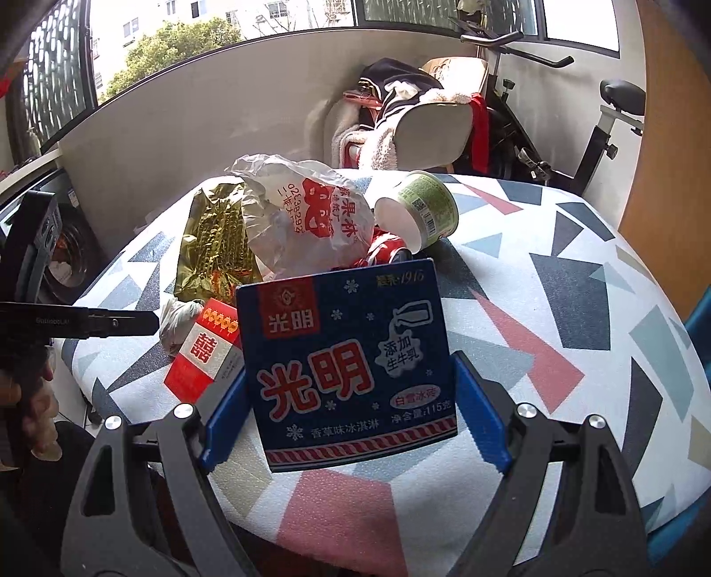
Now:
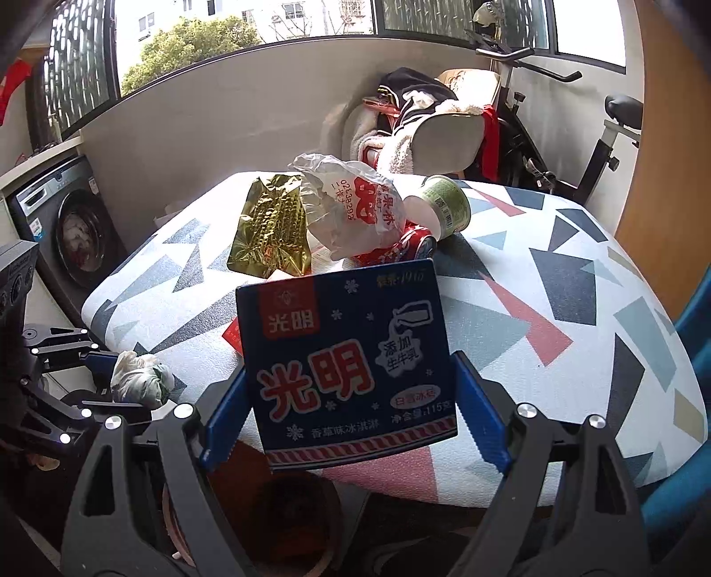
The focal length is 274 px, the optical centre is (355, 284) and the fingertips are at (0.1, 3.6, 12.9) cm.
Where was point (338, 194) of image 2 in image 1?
[286, 201]
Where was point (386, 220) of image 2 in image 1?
[346, 231]
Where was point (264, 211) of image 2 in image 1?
[209, 228]
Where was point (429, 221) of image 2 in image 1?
[407, 227]
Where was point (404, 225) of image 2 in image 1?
[371, 236]
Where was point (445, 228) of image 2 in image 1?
[427, 235]
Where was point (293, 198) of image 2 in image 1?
[238, 211]
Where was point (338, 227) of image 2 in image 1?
[283, 243]
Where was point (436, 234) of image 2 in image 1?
[413, 244]
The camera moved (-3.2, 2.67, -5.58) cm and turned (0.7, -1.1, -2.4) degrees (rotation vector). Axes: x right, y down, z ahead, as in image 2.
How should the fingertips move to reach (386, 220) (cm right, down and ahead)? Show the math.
Match in image 1: (346, 231)
Lens distortion: small
Without the rotation = (346, 231) rotated by (-0.7, 1.1, 2.4) degrees = (353, 234)
Shift in x = 353 - 386 = -33 px
Pixels from centre = 353 - 355 = -2 px
Depth = (focal length · move right - pixels from centre · move ahead) / shift = (274 · (-3.2) - (-2) · (-5.58)) / (-33) = (-876.8 - 11.16) / (-33) = -887.96 / (-33) = 26.9 cm
Right of the camera = (x - centre x) · depth / focal length = (386 - 355) · 26.9 / 274 = 3.0 cm
Down from the camera = (y - centre y) · depth / focal length = (220 - 284) · 26.9 / 274 = -6.3 cm
Offset = (right, down, depth) - fingertips = (3.0, -6.3, 26.9) - (0.1, 3.6, 12.9) = (2.9, -9.9, 14.0) cm
Is that point where the fingertips would close? no
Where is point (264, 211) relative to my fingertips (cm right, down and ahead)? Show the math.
Match in image 1: (209, 228)
Lens distortion: too large to triangulate
Depth ≈ 30.9 cm
Right of the camera ≈ -11.0 cm
Down from the camera ≈ -8.9 cm
Offset = (right, down, depth) - fingertips = (-11.0, -8.9, 30.9) - (0.1, 3.6, 12.9) = (-11.1, -12.5, 18.0) cm
Is that point where the fingertips would close? no
